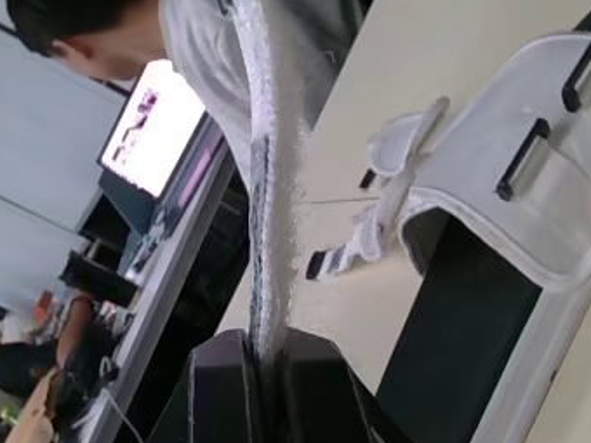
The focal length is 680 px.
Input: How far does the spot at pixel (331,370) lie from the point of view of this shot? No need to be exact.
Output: 0.08m
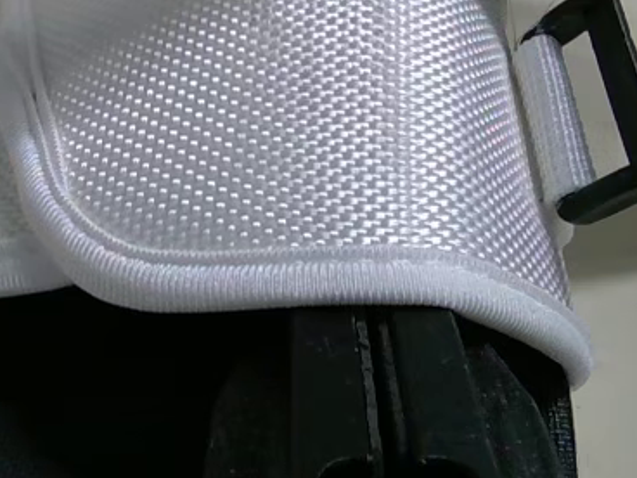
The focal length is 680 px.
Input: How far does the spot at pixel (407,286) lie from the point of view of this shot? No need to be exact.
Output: 0.07m
